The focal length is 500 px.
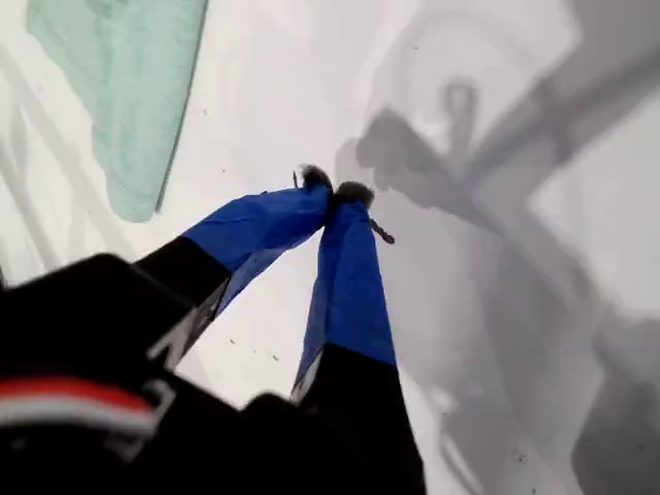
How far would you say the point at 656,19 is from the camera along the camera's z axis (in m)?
0.114

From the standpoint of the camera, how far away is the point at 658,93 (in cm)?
11.7
